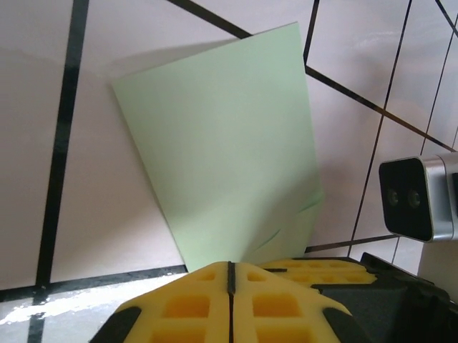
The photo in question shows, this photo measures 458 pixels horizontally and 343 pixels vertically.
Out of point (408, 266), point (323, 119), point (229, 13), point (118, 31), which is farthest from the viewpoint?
point (408, 266)

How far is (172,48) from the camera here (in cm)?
9.8

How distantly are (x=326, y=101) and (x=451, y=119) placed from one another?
244 millimetres

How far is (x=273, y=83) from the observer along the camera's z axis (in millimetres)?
130

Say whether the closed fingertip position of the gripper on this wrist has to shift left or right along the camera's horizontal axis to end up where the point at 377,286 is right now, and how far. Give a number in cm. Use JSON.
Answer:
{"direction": "right", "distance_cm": 6.2}

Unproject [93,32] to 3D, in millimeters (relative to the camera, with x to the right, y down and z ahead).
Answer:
(-39, -41, 82)

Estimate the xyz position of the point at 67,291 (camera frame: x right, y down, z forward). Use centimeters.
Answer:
(-5.3, 3.9, 9.2)

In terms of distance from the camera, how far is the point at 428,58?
23.6cm

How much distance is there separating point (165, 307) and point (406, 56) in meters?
0.238

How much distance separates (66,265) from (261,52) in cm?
11.0

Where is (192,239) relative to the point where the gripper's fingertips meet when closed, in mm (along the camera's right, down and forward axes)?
(-16, -6, 26)

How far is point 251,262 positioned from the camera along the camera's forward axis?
5.76 inches

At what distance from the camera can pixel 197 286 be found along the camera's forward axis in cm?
7.4

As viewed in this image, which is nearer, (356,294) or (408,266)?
(356,294)

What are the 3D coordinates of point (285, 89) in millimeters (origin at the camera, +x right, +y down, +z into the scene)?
(28, -41, 136)

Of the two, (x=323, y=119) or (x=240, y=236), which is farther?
(x=323, y=119)

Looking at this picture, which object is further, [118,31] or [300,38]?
[300,38]

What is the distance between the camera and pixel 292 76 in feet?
0.452

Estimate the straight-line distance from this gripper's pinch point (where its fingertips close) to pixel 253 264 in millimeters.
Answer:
57

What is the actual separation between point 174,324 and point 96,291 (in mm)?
54

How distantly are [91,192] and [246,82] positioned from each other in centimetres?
7.5

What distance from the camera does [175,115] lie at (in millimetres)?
103

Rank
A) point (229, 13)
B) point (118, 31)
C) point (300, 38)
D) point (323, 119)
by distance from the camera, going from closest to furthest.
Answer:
point (118, 31) → point (229, 13) → point (300, 38) → point (323, 119)

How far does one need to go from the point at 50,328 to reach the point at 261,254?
0.096 metres

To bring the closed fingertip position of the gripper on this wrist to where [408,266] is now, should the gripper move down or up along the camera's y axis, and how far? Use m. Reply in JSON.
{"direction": "down", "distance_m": 0.072}

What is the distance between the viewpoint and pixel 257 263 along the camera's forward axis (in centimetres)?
14.9

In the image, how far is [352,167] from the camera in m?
0.193
